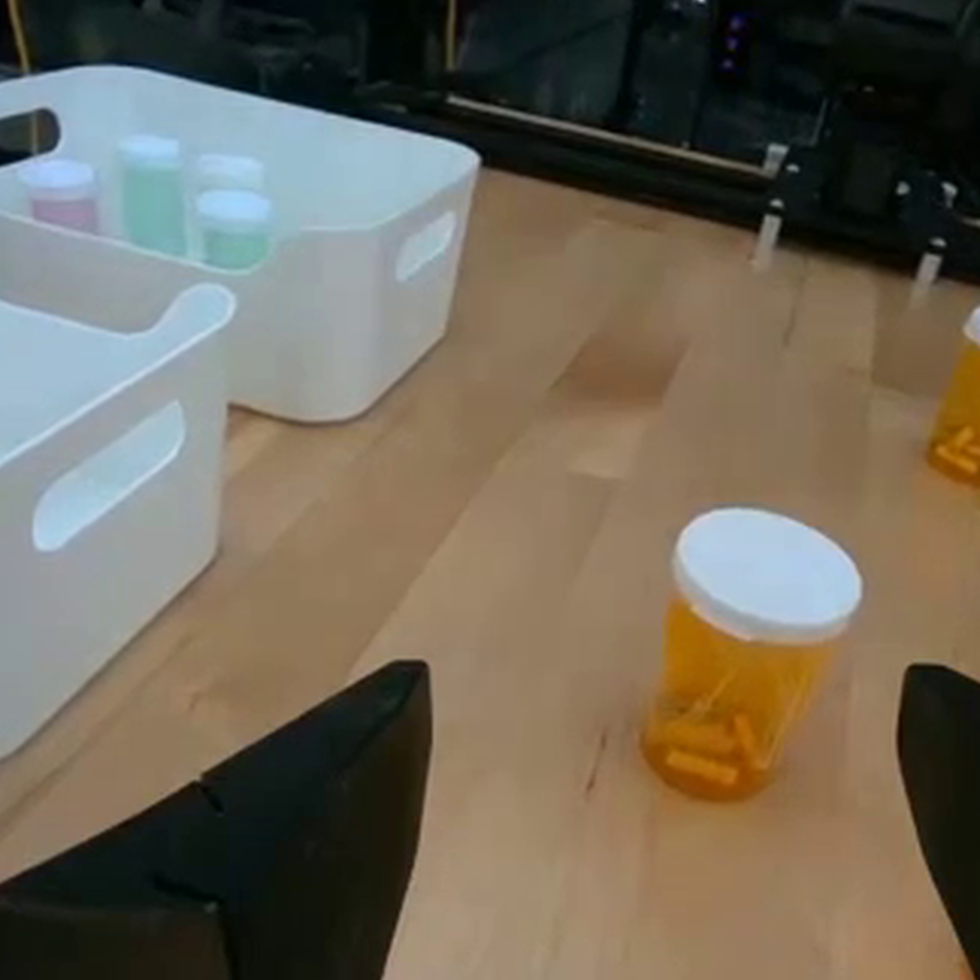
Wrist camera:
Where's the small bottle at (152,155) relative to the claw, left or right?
I'm going with left.

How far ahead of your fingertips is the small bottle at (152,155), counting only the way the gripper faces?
The small bottle at (152,155): 13.4 inches.

